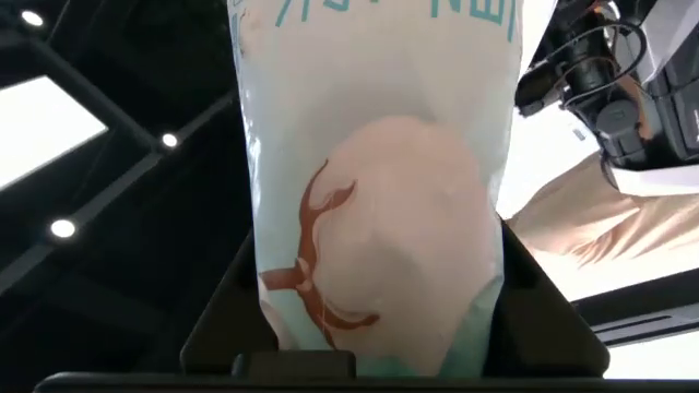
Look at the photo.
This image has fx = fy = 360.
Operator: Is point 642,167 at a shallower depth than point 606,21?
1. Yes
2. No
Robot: 2.
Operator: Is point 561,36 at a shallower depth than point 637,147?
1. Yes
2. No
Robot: 1.
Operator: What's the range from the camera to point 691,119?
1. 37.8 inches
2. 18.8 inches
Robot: 2.
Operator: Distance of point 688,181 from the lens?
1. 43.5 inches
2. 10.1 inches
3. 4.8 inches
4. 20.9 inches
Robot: 4.
